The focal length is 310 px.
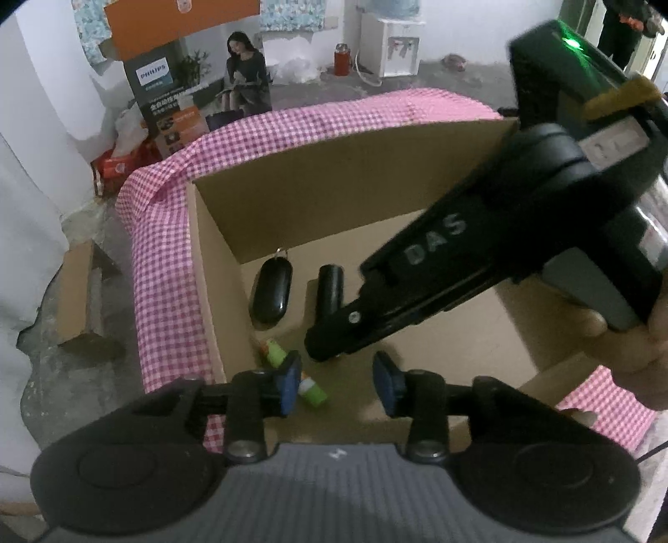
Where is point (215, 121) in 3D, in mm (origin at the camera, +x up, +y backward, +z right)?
(570, -917, -423)

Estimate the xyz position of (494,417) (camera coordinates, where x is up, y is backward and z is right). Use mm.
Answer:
(-35, -69, 41)

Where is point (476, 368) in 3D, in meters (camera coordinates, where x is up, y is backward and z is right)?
(-0.071, -0.241, 0.119)

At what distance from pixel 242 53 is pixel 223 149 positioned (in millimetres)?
718

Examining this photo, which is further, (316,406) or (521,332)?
(521,332)

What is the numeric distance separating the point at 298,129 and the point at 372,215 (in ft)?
0.555

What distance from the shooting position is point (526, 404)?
0.237 feet

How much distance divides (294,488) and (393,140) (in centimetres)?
24.7

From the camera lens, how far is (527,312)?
26.5cm

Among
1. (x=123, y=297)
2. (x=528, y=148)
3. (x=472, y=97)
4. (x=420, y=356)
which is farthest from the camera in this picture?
(x=472, y=97)

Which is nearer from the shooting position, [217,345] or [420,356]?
[217,345]

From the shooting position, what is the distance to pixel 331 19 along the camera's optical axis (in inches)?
47.52

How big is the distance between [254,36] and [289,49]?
2.405ft

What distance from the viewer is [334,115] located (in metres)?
0.380

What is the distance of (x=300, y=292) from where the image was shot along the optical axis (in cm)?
27.6

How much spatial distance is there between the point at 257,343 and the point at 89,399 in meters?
0.820

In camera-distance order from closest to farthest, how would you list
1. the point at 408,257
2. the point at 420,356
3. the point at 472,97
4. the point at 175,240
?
1. the point at 408,257
2. the point at 420,356
3. the point at 175,240
4. the point at 472,97

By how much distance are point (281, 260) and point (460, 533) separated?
10.25 inches

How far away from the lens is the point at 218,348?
137 mm

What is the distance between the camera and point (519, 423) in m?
0.064

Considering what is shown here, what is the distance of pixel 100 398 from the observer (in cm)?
65.2

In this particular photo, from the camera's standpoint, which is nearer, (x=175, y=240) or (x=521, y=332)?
(x=521, y=332)

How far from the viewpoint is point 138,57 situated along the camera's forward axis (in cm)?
57.4
